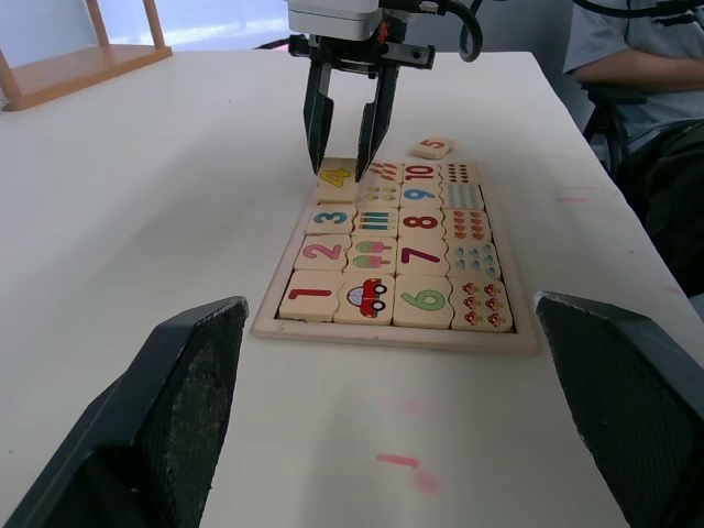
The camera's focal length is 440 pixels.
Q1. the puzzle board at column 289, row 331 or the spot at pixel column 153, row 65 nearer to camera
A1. The puzzle board at column 289, row 331

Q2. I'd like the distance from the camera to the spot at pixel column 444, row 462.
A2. ~15.2cm

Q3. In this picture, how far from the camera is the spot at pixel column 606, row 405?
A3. ~7.6cm

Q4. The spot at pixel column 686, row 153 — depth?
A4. ~78.9cm

